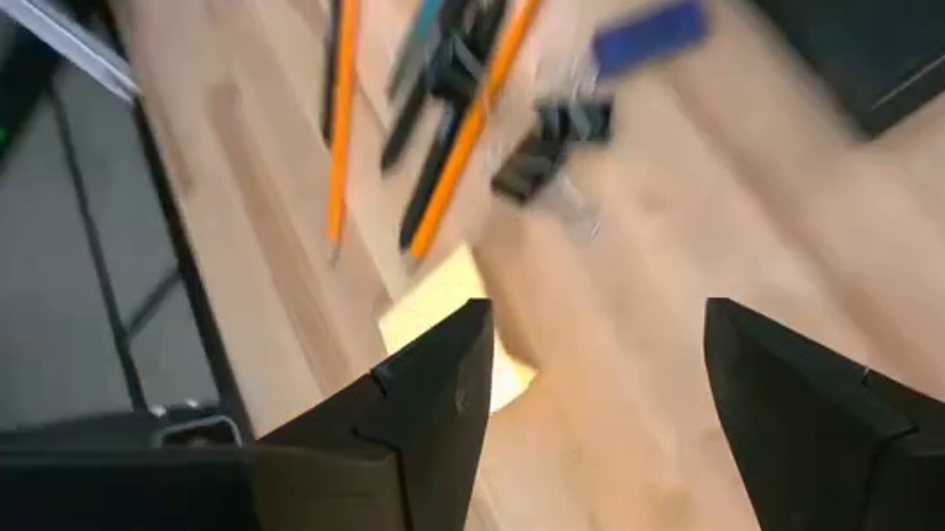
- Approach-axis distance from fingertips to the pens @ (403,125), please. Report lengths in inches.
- 8.4 in
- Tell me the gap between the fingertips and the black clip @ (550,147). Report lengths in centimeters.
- 16.5 cm
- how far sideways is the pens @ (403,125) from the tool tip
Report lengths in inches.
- left 3.6 in
